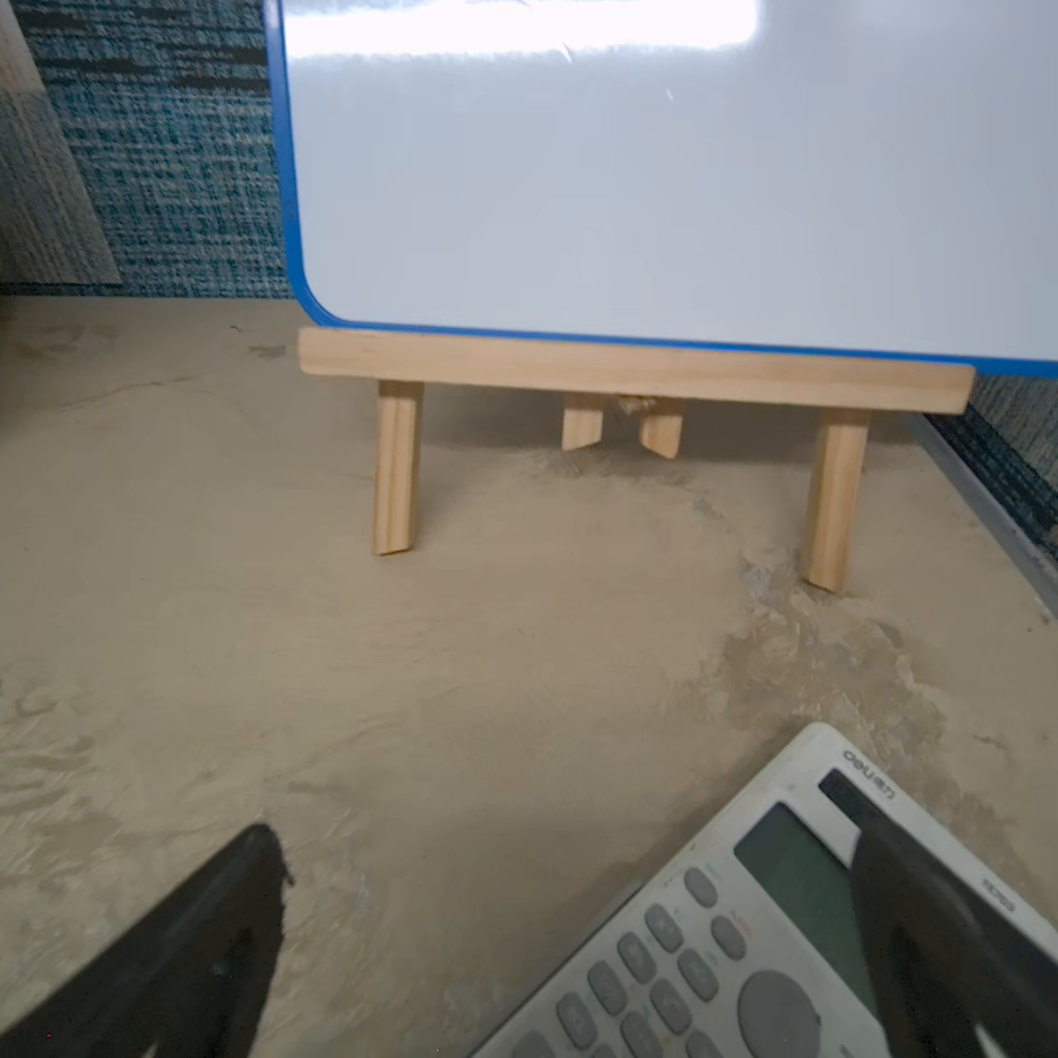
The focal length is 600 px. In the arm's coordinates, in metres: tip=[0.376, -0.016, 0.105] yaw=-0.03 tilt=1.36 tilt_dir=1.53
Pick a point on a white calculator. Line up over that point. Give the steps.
White calculator: at (726, 924)
Where the gripper would land: (558, 1005)
Offset right in the picture ≈ 0.042 m
Offset up in the picture ≈ 0.016 m
Picture right, in the arm's axes = (cos(yaw), sin(yaw)) = (cos(-0.03), sin(-0.03)) = (1.000, -0.030)
Picture up, in the arm's axes = (-sin(yaw), cos(yaw)) = (0.030, 1.000)
Move = offset right * picture right + offset up * picture up = 0.042 * (1.000, -0.030) + 0.016 * (0.030, 1.000) = (0.042, 0.015) m
Goal = tip + move = (0.376, -0.016) + (0.042, 0.015) = (0.418, -0.001) m
Length of the move = sqrt(0.042^2 + 0.015^2) = 0.045 m
Lined up to begin with (within 0.02 m)? 0.045 >= 0.02, so no
